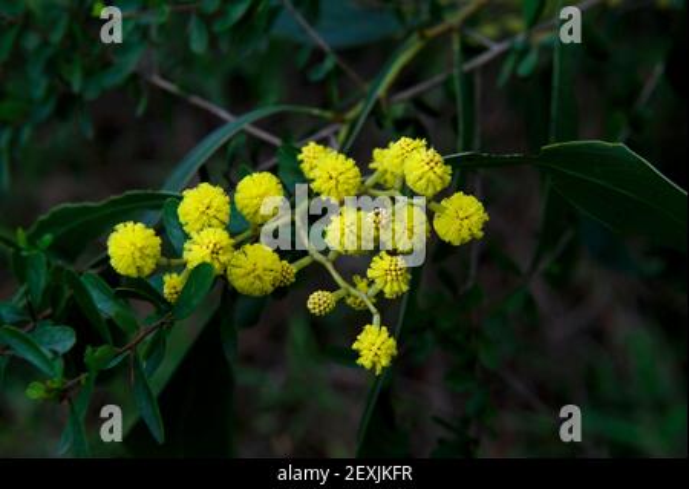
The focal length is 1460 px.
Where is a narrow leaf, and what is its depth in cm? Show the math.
Location: (147, 402)
Edge pixels: (133, 357), (161, 443)
Size in the image = sqrt((161 - 133)^2 + (443 - 357)^2) = 90 px
True size: about 1.5 cm
Depth = focal length * true size / size in the image = 1460 * 1.5 / 90 = 24.3 cm
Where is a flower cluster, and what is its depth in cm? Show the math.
Location: (340, 232)
Edge pixels: (111, 256), (487, 216)
Size in the image = sqrt((487 - 111)^2 + (256 - 216)^2) = 378 px
True size: about 6.2 cm
Depth = focal length * true size / size in the image = 1460 * 6.2 / 378 = 23.9 cm
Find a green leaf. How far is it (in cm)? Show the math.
Location: (383, 383)
Edge pixels: (366, 456), (417, 267)
Size in the image = sqrt((417 - 366)^2 + (456 - 267)^2) = 196 px
True size: about 3.9 cm
Depth = focal length * true size / size in the image = 1460 * 3.9 / 196 = 29.1 cm
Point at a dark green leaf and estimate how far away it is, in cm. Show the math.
Location: (218, 141)
Edge pixels: (163, 186), (310, 108)
Size in the image = sqrt((310 - 163)^2 + (186 - 108)^2) = 166 px
True size: about 3.3 cm
Depth = focal length * true size / size in the image = 1460 * 3.3 / 166 = 29.0 cm
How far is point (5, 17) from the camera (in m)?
0.314
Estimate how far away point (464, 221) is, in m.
0.238
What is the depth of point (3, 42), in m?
0.315
